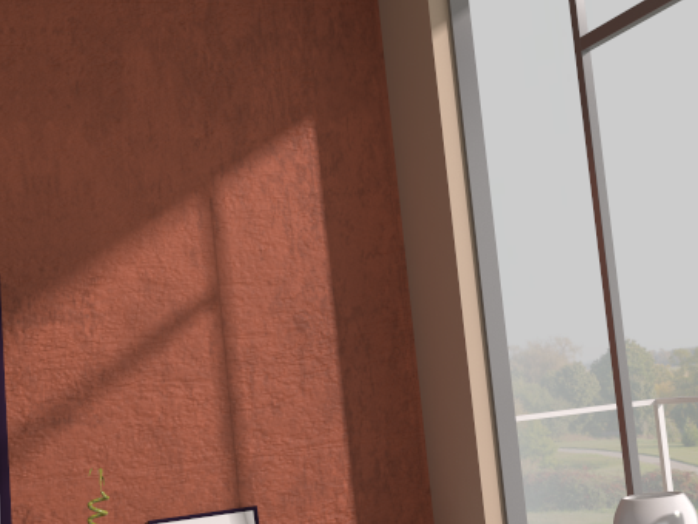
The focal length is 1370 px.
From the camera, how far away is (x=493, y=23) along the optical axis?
23.3m

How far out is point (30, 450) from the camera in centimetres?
561

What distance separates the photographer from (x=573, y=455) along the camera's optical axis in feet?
73.5

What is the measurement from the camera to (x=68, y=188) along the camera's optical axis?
19.0 feet

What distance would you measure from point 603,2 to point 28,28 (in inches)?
710

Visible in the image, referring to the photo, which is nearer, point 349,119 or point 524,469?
point 349,119

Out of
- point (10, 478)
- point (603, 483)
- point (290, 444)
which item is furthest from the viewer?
point (603, 483)

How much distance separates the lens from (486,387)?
5.64 metres

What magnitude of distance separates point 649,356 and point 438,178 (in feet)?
55.7

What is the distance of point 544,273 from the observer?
2275 cm

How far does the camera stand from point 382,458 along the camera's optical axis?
19.9ft

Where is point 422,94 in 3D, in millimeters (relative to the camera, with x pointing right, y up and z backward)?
(321, 721, -5892)

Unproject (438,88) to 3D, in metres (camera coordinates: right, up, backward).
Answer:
(0.38, 0.73, -5.73)

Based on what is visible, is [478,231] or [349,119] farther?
[349,119]

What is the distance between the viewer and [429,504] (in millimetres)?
6112

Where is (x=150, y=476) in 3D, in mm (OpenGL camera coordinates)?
(-823, -895, -5744)

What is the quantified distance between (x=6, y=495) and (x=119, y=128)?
5.35ft

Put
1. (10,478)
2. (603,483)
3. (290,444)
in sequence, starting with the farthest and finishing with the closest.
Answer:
(603,483)
(290,444)
(10,478)

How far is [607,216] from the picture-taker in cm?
478

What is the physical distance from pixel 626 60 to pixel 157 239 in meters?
17.7

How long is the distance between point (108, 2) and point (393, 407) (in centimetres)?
215

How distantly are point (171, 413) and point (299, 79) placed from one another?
1590 mm

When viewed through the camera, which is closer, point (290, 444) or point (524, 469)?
point (290, 444)
